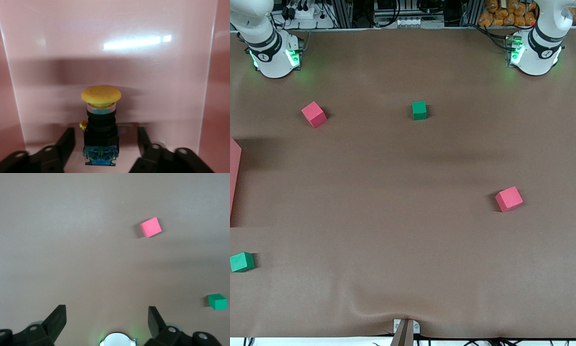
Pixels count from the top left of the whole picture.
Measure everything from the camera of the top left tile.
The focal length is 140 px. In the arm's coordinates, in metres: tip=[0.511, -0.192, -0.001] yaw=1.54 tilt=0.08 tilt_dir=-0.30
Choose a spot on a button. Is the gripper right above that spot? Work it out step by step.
Button: pixel (101, 122)
Spot straight below the gripper: (106, 137)
Gap right in the picture ≈ -0.003 m
Gap up in the picture ≈ 0.028 m
Picture right, in the arm's axes = (cos(yaw), sin(yaw)) = (cos(1.54), sin(1.54)) = (0.031, 1.000)
Picture up, in the arm's axes = (-sin(yaw), cos(yaw)) = (-1.000, 0.031)
Move = gap right × picture right + gap up × picture up = -0.003 × (0.031, 1.000) + 0.028 × (-1.000, 0.031) = (-0.028, -0.002) m
Goal = tip + move = (0.511, -0.192) + (-0.028, -0.002) = (0.483, -0.194) m
Length of the move = √((-0.028)² + (-0.002)²) = 0.028 m
Lined up (within 0.02 m)? 0.028 ≥ 0.02, so no
